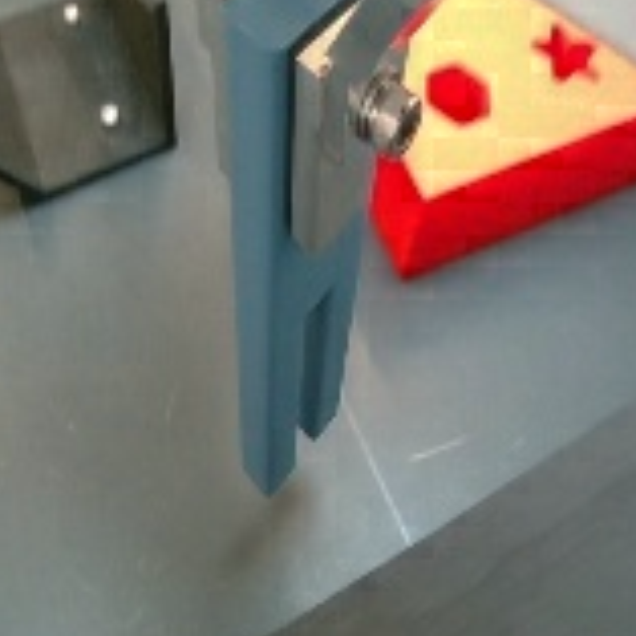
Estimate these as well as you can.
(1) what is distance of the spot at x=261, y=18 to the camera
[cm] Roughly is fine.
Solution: 12cm
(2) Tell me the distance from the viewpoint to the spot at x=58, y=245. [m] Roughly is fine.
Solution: 0.32m
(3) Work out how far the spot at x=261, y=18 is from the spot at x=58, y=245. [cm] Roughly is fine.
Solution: 24cm
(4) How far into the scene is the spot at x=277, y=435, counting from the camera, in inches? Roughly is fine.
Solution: 8in
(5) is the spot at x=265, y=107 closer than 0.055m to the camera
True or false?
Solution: false
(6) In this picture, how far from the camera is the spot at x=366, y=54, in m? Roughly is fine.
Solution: 0.12m
